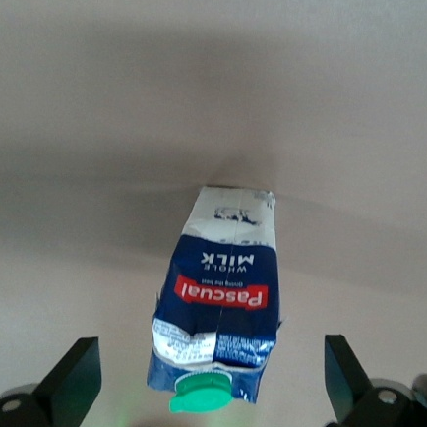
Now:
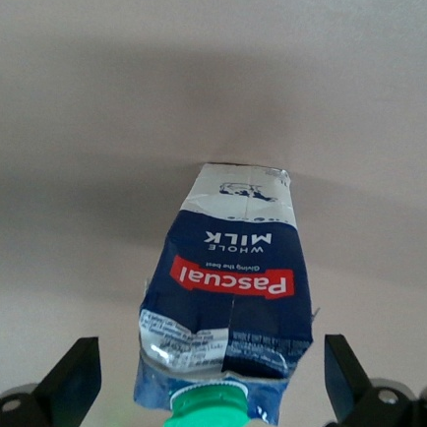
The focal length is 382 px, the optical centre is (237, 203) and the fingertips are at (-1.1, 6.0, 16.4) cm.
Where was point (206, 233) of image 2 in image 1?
[202, 254]
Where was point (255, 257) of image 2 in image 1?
[240, 275]
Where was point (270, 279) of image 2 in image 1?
[250, 294]
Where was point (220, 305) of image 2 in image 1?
[212, 314]
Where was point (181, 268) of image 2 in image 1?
[183, 284]
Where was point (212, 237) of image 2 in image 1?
[206, 258]
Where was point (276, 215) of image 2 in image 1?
[259, 238]
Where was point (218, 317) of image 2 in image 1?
[209, 323]
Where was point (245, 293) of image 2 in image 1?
[230, 305]
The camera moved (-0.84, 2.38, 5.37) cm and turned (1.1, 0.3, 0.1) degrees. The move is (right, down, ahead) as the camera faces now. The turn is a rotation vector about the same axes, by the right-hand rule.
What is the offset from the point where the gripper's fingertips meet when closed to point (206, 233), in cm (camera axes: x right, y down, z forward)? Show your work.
Match in image 1: (202, 254)
Lens distortion: small
Corrected for the turn = (202, 254) rotated by (-1.1, -0.3, -0.1) degrees = (200, 262)
Parallax in y = 262 - 233 = 29 px
Pixels from centre = 262 - 203 = 59 px
Depth = (focal length × move down - pixels from centre × move ahead) / parallax = (382 × 2.38 - 59 × 5.37) / 29 = (909.16 - 316.83) / 29 = 592.33 / 29 = 20.4 cm
Right of the camera = (x - centre x) × depth / focal length = (206 - 237) × 20.4 / 382 = -1.7 cm
Down from the camera = (y - centre y) × depth / focal length = (233 - 203) × 20.4 / 382 = 1.6 cm
From the fingertips = (right, down, depth) - fingertips = (-1.7, 1.6, 20.4) - (-1.1, 6.0, 16.4) = (-0.6, -4.4, 4.0) cm
Between the fingers? no
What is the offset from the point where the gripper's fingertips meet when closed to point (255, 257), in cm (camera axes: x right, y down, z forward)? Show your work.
Match in image 1: (240, 275)
Lens distortion: small
Corrected for the turn = (240, 275) rotated by (-1.1, -0.3, -0.1) degrees = (238, 283)
Parallax in y = 283 - 257 = 26 px
Pixels from centre = 283 - 203 = 80 px
Depth = (focal length × move down - pixels from centre × move ahead) / parallax = (382 × 2.38 - 80 × 5.37) / 26 = (909.16 - 429.6) / 26 = 479.56 / 26 = 18.4 cm
Right of the camera = (x - centre x) × depth / focal length = (255 - 237) × 18.4 / 382 = 0.9 cm
Down from the camera = (y - centre y) × depth / focal length = (257 - 203) × 18.4 / 382 = 2.6 cm
From the fingertips = (right, down, depth) - fingertips = (0.9, 2.6, 18.4) - (-1.1, 6.0, 16.4) = (2.0, -3.4, 2.0) cm
Between the fingers? no
